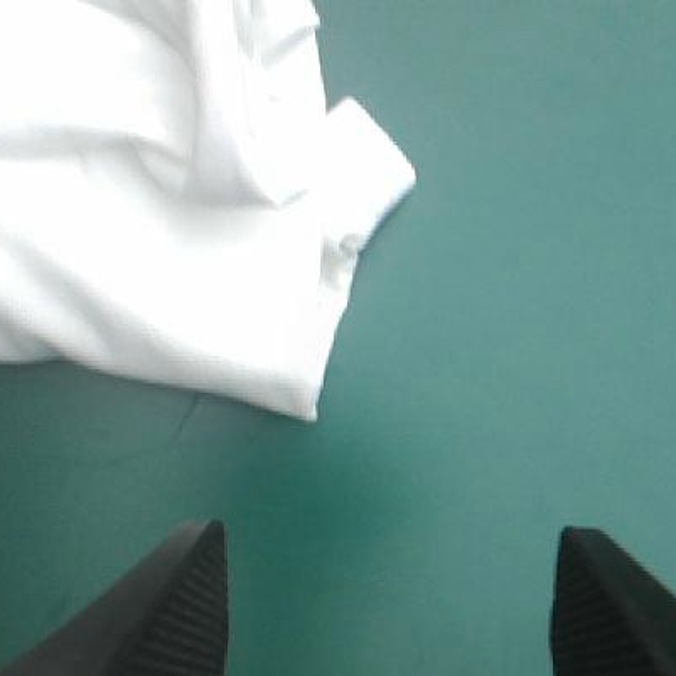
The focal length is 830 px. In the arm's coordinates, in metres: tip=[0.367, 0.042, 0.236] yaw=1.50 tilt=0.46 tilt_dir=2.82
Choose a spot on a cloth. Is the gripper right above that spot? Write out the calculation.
Cloth: at (120, 186)
Spot straight below the gripper: (327, 497)
Gap right in the picture ≈ -0.064 m
Gap up in the picture ≈ 0.090 m
Picture right, in the arm's axes = (cos(yaw), sin(yaw)) = (cos(1.50), sin(1.50)) = (0.071, 0.997)
Picture up, in the arm's axes = (-sin(yaw), cos(yaw)) = (-0.997, 0.071)
Move = gap right × picture right + gap up × picture up = -0.064 × (0.071, 0.997) + 0.090 × (-0.997, 0.071) = (-0.094, -0.057) m
New position = tip + move = (0.367, 0.042) + (-0.094, -0.057) = (0.273, -0.015) m
Distance to move = √((-0.094)² + (-0.057)²) = 0.110 m
Lined up (within 0.02 m)? 0.110 ≥ 0.02, so no
